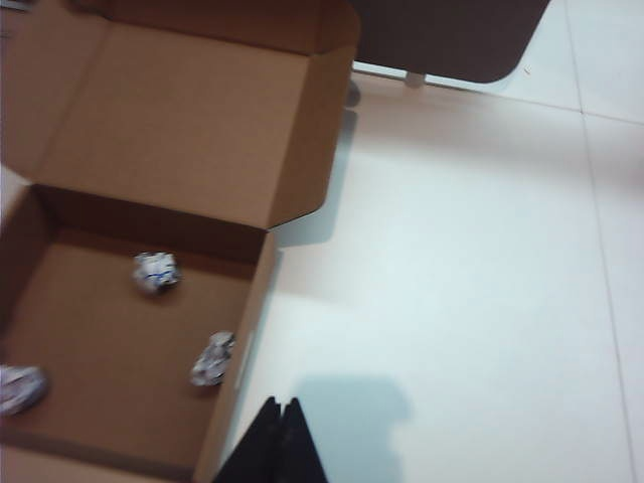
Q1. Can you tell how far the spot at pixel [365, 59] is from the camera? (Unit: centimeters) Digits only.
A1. 52.3

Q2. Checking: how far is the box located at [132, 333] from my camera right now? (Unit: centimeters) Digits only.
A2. 37.8

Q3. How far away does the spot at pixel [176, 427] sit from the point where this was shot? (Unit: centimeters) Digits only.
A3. 34.6

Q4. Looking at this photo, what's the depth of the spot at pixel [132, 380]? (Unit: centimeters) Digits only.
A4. 36.0

